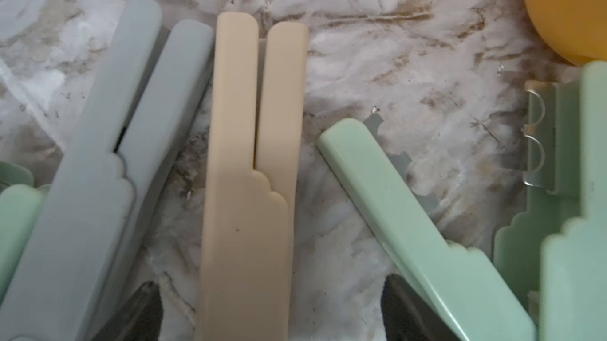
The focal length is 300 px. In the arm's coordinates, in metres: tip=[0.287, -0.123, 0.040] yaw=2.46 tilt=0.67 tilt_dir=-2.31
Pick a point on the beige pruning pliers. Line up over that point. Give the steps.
Beige pruning pliers: pixel (252, 172)
Where the gripper would land: (265, 293)
Offset right in the picture ≈ -0.005 m
Offset up in the picture ≈ 0.037 m
Picture right, in the arm's axes = (cos(yaw), sin(yaw)) = (cos(2.46), sin(2.46)) = (-0.777, 0.630)
Picture up, in the arm's axes = (-sin(yaw), cos(yaw)) = (-0.630, -0.777)
Move = offset right × picture right + offset up × picture up = -0.005 × (-0.777, 0.630) + 0.037 × (-0.630, -0.777) = (-0.019, -0.032) m
Target = tip + move = (0.287, -0.123) + (-0.019, -0.032) = (0.268, -0.155) m
Length of the move = √((-0.019)² + (-0.032)²) = 0.037 m
Already lined up (within 0.02 m)? 0.037 ≥ 0.02, so no
